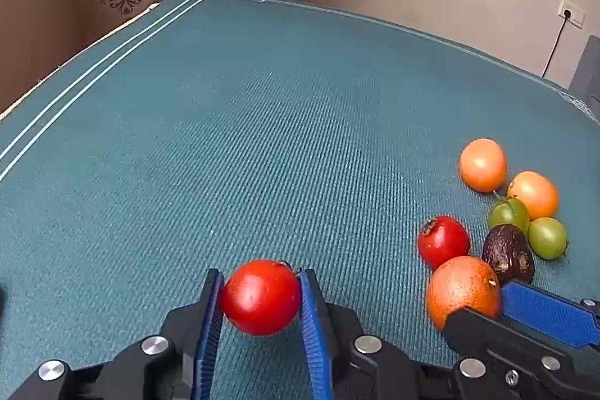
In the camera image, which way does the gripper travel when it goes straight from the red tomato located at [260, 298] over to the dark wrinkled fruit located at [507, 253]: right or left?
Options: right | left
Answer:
right
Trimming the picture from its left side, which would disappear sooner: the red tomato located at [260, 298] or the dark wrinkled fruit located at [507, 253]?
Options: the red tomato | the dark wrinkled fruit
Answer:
the red tomato
